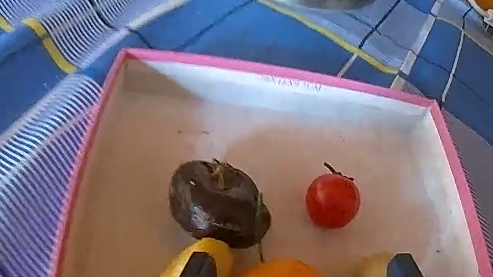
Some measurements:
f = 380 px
1. With only rightward moves allowed in the camera's view, which of the red cherry tomato at (332,202) or the dark fruit at (219,203) should be moved to close the gap between them? Answer in JSON.
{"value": "the dark fruit"}
2. One person says the red cherry tomato at (332,202) is left of the dark fruit at (219,203) in the camera view; another says right. Which word did the mistaken person use: left or right? Answer in JSON.
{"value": "left"}
